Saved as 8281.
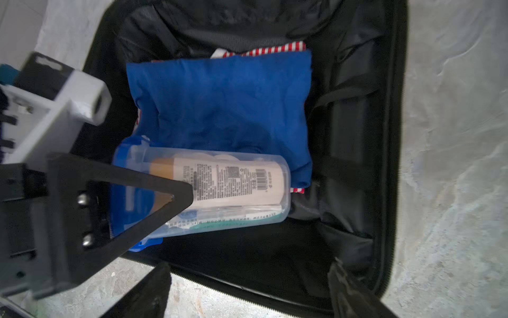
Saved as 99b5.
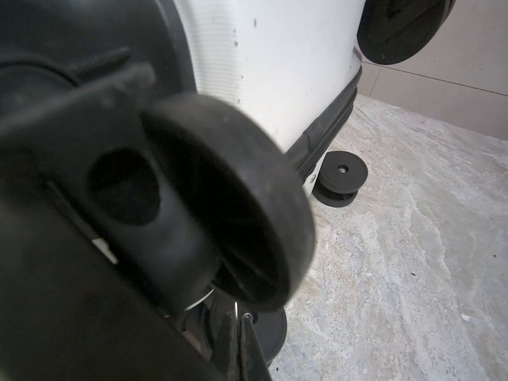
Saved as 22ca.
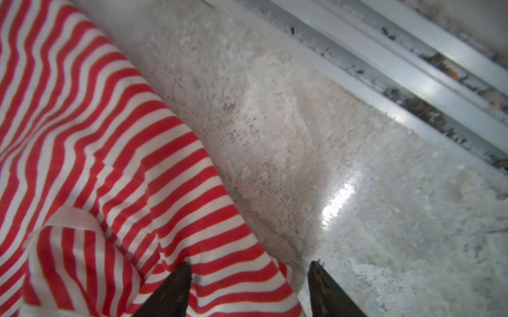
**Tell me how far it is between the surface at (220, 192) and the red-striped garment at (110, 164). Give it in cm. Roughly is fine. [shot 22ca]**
~6 centimetres

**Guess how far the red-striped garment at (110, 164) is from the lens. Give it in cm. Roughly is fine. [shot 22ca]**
Depth: 9 centimetres.

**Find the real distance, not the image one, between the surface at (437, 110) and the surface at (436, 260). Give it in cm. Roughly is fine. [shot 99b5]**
I get 43 centimetres.

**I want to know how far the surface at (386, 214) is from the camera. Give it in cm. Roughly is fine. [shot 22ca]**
9 centimetres, roughly.

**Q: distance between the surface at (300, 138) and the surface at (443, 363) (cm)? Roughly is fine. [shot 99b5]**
Estimated: 21 centimetres.

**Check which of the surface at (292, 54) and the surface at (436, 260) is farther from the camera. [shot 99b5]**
The surface at (436, 260) is deeper.

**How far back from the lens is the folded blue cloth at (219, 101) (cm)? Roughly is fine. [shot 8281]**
About 25 centimetres from the camera.

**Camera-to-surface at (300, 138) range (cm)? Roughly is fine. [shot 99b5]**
The surface at (300, 138) sits about 14 centimetres away.

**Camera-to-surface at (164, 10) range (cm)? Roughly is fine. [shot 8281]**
27 centimetres from the camera.

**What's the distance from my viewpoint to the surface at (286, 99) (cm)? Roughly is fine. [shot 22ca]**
I'd say 9 centimetres.

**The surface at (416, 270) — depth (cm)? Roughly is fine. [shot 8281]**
22 centimetres or so.

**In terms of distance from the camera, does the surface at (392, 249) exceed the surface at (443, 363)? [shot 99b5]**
yep

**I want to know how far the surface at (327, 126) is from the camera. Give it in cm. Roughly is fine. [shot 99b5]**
Looks like 16 centimetres.

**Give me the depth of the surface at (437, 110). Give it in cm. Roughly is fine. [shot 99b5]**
Estimated at 54 centimetres.

